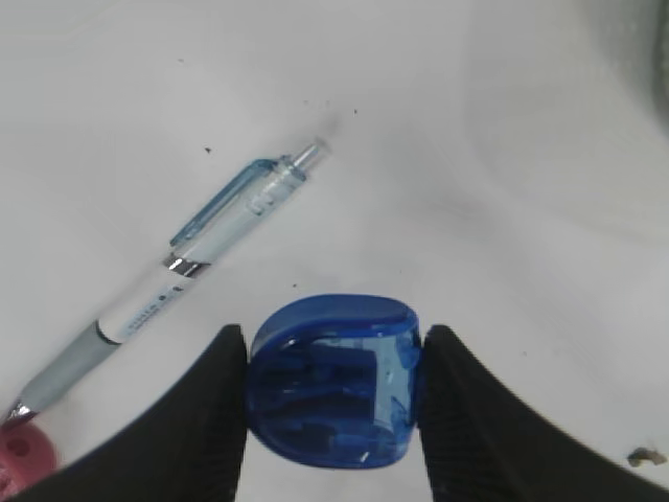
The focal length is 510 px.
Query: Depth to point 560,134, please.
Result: about 16.1 centimetres
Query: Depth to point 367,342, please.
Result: about 11.0 centimetres
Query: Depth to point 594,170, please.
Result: about 16.3 centimetres
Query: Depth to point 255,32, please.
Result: about 15.9 centimetres
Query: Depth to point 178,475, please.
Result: about 6.5 centimetres
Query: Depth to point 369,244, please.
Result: about 17.1 centimetres
